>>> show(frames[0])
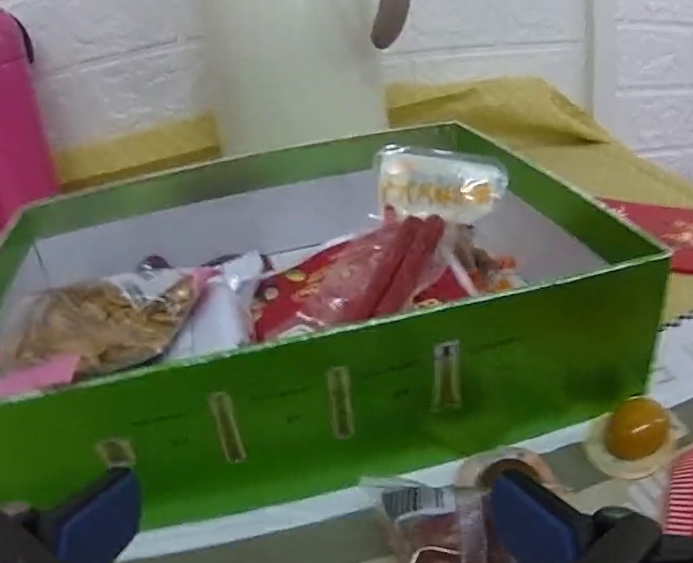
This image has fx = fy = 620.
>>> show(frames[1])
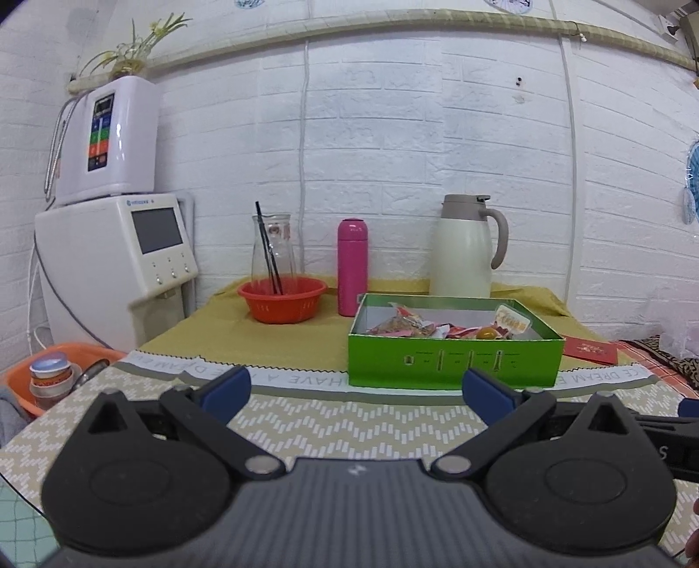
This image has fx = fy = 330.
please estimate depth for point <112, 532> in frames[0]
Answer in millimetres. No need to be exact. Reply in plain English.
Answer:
Somewhere near 118 mm.
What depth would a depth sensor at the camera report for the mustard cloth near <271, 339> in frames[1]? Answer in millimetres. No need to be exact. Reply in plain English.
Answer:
Looks like 543 mm.
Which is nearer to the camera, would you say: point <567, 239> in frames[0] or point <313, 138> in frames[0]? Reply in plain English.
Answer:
Point <567, 239> in frames[0] is closer to the camera.
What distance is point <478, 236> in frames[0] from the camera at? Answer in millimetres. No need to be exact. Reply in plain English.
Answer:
Estimated at 386 mm.
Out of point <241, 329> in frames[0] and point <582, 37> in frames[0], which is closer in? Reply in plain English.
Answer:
point <241, 329> in frames[0]
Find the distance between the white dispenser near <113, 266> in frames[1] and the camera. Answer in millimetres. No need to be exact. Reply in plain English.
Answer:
535 mm, roughly.
